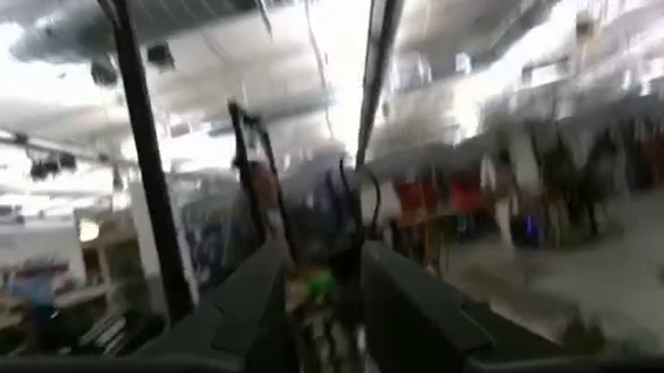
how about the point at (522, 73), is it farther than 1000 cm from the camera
No.
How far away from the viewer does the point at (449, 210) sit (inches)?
About 184.9 in.
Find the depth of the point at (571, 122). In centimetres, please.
About 465.3 cm.
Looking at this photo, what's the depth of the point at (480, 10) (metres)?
About 3.832 m.
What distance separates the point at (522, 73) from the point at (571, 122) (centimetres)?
About 68.9 cm.
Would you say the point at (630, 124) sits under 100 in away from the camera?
No.
